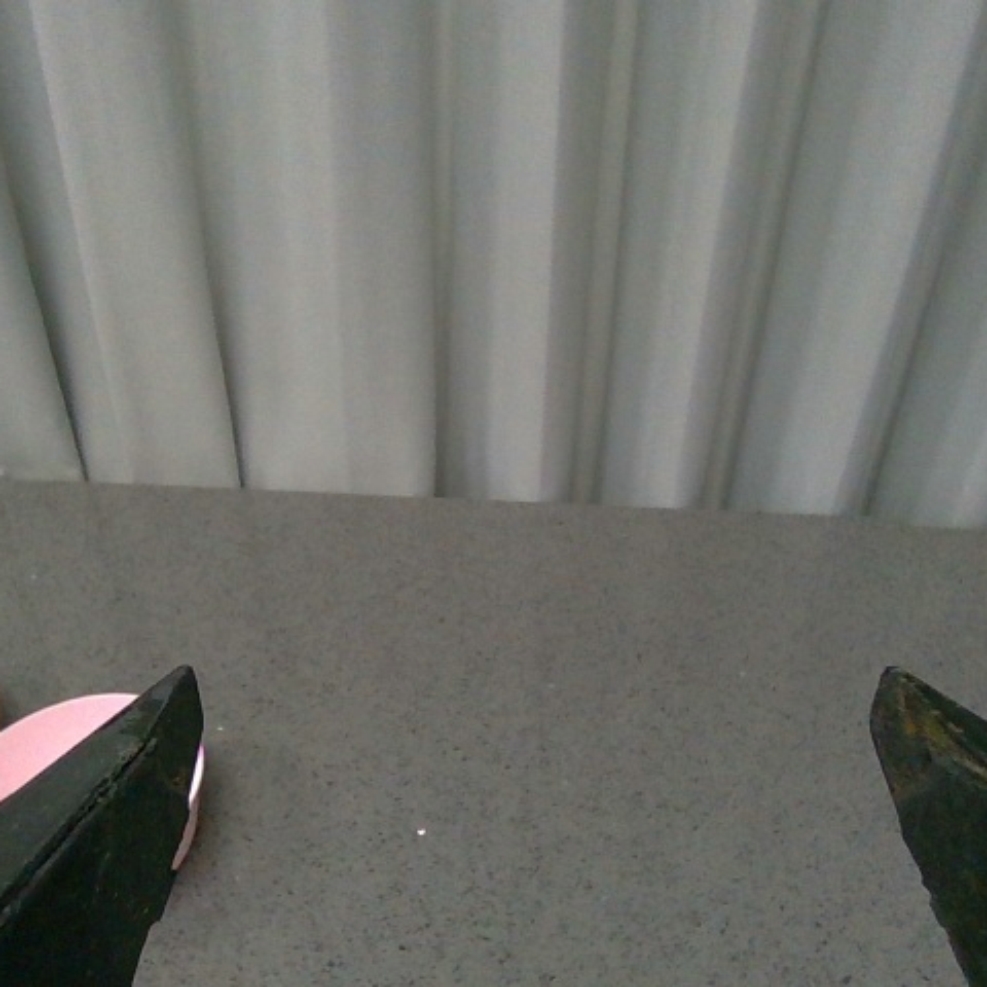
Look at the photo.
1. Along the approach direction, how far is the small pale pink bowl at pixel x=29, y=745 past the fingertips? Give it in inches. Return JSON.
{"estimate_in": 8.9}
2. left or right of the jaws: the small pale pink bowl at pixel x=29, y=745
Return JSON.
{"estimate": "left"}
